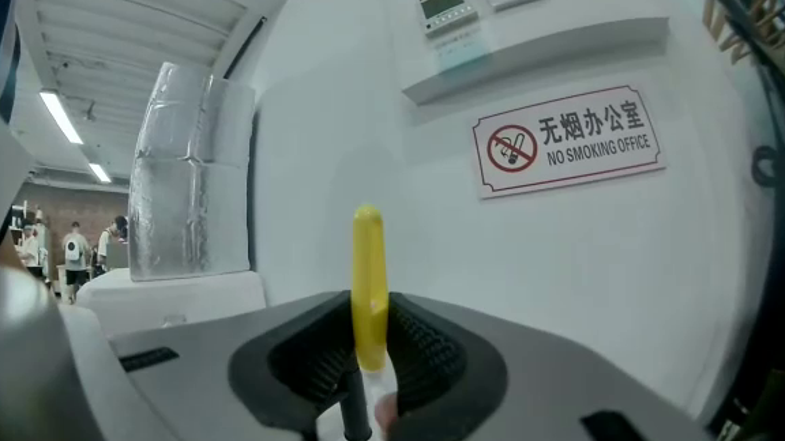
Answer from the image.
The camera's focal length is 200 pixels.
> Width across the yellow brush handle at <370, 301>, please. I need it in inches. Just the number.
0.7
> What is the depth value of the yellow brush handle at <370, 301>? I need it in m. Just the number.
0.092
